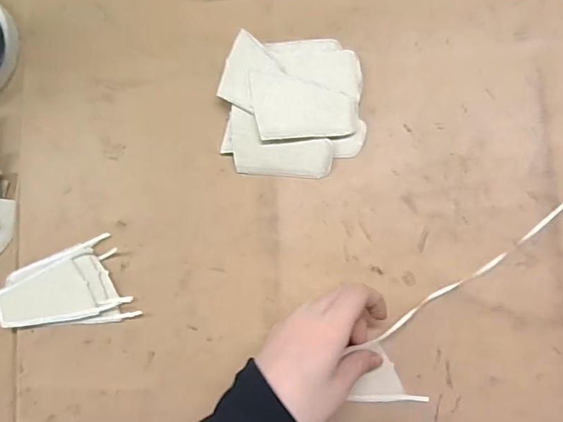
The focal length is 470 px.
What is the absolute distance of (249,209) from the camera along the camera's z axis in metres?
0.392

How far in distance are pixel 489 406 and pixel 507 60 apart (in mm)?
269

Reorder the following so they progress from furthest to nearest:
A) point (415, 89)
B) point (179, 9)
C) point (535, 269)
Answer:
point (179, 9)
point (415, 89)
point (535, 269)

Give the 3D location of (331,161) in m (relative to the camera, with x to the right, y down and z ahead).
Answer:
(0.042, -0.041, 0.386)

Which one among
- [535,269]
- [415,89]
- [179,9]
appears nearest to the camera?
[535,269]

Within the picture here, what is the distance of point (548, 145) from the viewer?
35.8cm

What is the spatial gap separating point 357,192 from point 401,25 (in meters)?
0.145

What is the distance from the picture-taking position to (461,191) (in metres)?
0.368

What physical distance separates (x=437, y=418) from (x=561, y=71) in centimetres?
28.6

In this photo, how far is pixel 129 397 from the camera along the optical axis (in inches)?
15.12

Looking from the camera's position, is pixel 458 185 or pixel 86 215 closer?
pixel 458 185

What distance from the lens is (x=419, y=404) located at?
356 millimetres

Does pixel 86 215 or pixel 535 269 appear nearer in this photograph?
pixel 535 269

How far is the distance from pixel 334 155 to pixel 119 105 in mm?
199

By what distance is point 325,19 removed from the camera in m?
0.405

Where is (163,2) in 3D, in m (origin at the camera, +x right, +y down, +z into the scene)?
(-0.106, -0.187, 0.425)

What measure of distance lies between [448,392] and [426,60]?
26.5cm

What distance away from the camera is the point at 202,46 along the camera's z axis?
0.419 metres

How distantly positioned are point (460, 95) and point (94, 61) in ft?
1.054

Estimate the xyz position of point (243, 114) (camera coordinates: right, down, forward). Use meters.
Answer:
(-0.031, -0.080, 0.387)

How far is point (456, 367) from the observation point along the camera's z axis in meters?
0.353

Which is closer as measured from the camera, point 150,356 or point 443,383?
point 443,383

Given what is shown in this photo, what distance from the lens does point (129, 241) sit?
0.404 meters
